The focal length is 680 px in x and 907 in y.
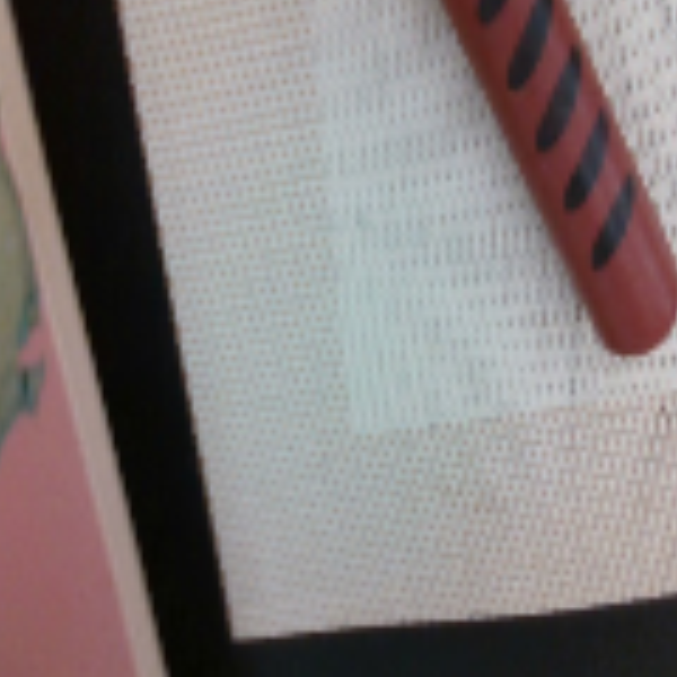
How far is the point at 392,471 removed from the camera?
188mm

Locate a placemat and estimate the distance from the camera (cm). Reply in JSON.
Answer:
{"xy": [409, 465], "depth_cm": 18.7}

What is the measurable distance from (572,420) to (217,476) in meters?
0.097

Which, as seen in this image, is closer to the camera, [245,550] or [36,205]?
[36,205]

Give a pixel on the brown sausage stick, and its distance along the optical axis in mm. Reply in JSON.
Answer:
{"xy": [572, 149], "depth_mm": 154}

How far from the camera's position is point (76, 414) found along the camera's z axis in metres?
0.147

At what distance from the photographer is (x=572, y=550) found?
19.5 cm

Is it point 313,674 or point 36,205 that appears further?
point 313,674

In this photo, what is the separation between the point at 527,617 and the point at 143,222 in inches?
5.33

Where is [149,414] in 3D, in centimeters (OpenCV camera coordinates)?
(-5.0, 1.5, 18.2)

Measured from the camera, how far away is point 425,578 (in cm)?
19.7

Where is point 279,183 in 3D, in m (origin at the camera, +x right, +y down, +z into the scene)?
(-0.014, -0.028, 0.167)

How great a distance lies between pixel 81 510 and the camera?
15.3 centimetres

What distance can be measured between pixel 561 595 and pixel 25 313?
0.500ft

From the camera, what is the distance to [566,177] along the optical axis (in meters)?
0.156

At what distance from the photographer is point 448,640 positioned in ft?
0.667

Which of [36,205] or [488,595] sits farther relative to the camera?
[488,595]

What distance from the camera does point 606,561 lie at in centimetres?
19.6

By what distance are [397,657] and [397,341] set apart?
75 millimetres
